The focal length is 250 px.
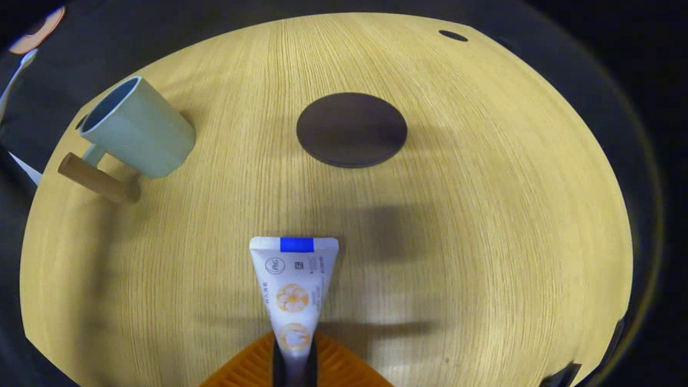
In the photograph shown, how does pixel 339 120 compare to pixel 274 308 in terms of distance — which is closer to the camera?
pixel 274 308

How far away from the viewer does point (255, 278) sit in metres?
0.160

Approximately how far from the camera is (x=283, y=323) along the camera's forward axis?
0.339 ft

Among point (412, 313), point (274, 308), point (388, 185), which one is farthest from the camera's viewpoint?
point (388, 185)

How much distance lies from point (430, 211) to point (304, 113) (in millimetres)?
148

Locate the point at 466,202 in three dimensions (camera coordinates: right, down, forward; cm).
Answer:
(9.7, 0.2, 18.2)

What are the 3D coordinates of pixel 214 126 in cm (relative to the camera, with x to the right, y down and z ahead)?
(-13.1, -8.9, 24.1)

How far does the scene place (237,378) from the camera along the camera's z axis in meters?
0.069

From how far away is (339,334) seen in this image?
0.139m

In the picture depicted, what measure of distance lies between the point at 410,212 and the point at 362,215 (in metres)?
0.035

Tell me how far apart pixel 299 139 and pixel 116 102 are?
0.188 m

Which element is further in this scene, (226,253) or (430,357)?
(226,253)

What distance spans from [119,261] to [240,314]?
16.2 cm

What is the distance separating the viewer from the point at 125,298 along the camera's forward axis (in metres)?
0.154

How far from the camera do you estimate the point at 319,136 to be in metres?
0.216

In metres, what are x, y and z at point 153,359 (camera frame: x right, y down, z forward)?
(-0.159, 0.157, 0.123)

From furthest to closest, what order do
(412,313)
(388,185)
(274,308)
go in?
(388,185)
(412,313)
(274,308)

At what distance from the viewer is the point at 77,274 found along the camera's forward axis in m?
0.171

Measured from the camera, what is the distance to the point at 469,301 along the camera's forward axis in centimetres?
14.6

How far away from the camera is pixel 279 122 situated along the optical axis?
0.764 ft

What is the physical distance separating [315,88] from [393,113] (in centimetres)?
9.4

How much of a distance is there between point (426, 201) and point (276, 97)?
0.191m

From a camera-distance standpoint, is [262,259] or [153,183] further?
[153,183]
